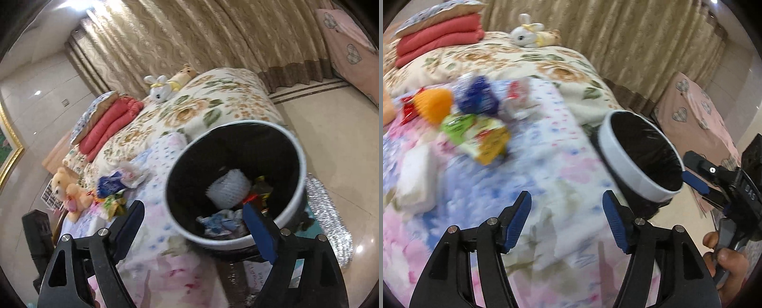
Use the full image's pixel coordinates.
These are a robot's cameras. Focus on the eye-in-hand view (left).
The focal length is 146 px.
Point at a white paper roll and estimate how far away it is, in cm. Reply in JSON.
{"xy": [229, 187], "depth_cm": 25.9}
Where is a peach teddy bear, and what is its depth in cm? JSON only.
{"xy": [69, 190], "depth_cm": 42.3}
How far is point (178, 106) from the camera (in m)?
0.52
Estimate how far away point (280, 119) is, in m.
0.36
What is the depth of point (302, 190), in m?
0.11
